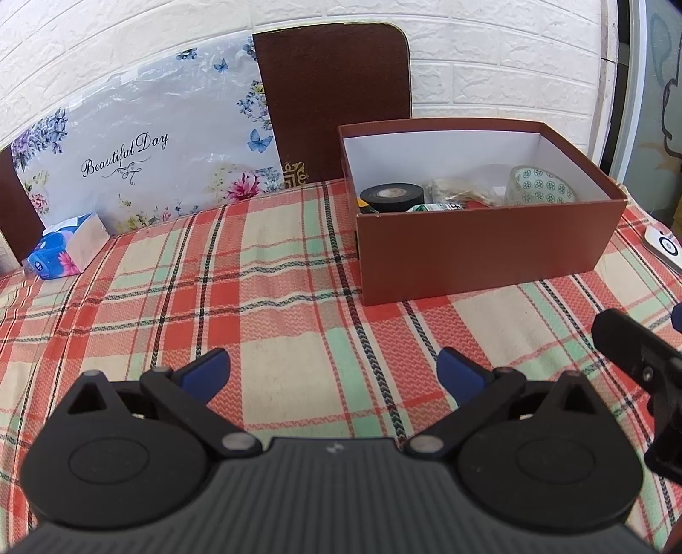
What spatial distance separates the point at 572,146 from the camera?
0.918 ft

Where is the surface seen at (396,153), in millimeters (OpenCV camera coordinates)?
(80, -151, 367)

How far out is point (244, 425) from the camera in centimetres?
22.0

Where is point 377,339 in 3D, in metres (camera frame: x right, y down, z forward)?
(0.039, 0.054, 0.266)

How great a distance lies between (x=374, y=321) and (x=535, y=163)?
1.093 ft

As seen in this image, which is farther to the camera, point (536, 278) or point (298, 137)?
point (298, 137)

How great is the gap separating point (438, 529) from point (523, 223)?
248 millimetres

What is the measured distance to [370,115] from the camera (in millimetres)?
425

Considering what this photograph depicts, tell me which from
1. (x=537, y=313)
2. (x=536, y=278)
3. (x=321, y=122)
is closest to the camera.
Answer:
(x=537, y=313)

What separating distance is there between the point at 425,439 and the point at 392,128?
35.6cm

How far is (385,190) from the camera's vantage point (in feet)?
1.256

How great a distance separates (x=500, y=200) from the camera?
1.225ft

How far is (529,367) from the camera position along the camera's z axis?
22.2 cm

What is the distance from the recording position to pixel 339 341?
0.270 metres

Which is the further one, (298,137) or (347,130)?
(298,137)

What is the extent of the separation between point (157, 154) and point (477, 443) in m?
0.506

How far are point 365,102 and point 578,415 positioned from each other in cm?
45.6

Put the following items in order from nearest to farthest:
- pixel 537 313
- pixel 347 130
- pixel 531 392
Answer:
pixel 531 392 → pixel 537 313 → pixel 347 130

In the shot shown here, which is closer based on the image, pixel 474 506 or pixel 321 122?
pixel 474 506

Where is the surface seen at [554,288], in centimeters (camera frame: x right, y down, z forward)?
(23.7, 1.4, 27.8)

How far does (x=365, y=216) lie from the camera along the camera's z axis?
0.219m

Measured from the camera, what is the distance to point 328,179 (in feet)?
1.583

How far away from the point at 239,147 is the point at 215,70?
12.4 centimetres
